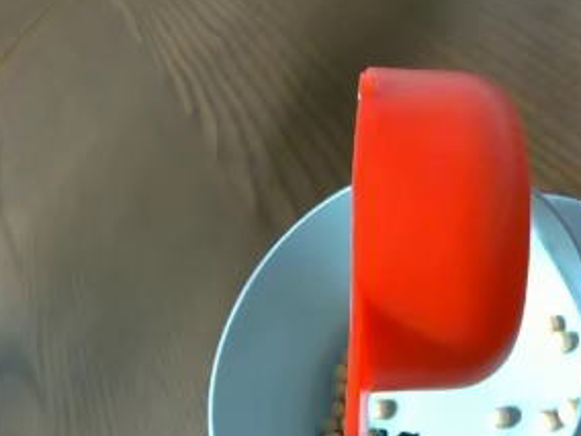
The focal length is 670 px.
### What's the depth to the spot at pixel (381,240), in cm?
About 10.6cm

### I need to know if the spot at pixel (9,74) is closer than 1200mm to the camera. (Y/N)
Y

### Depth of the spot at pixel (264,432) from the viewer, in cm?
About 20.8cm

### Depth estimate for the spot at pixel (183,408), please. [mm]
About 339mm

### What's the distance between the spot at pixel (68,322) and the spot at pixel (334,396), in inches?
About 10.8in

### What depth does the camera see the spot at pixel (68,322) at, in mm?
About 452mm

